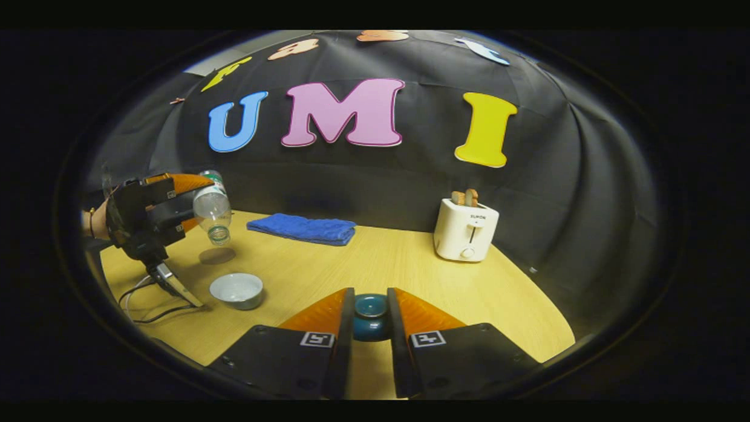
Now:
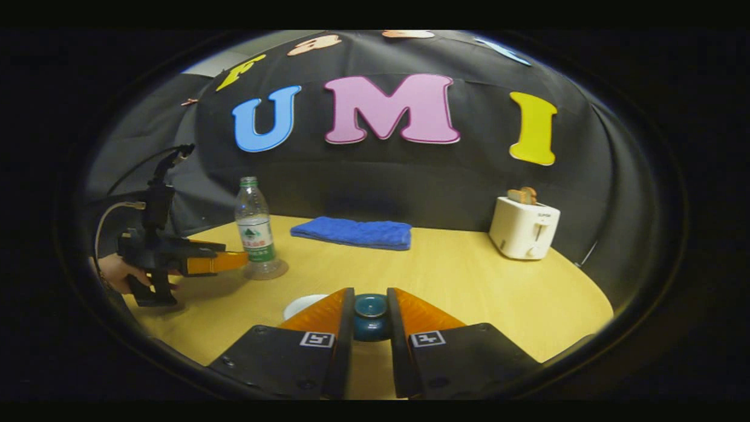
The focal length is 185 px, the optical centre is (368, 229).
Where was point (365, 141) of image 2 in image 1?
[314, 144]
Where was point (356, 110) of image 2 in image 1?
[309, 115]
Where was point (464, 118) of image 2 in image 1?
[410, 121]
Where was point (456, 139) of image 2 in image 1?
[398, 142]
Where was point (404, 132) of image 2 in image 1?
[349, 135]
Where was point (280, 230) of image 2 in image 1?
[238, 224]
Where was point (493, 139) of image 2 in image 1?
[437, 142]
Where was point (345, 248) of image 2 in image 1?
[286, 241]
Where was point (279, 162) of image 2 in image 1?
[242, 162]
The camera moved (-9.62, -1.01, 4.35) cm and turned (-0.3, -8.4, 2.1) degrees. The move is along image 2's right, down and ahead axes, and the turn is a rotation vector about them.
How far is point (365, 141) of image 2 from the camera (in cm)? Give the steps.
Match in image 1: (314, 144)
Lens distortion: too large to triangulate
Estimated depth ≈ 46.1 cm
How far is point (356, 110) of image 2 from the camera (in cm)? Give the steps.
Match in image 1: (309, 115)
Lens distortion: too large to triangulate
Estimated depth ≈ 40.1 cm
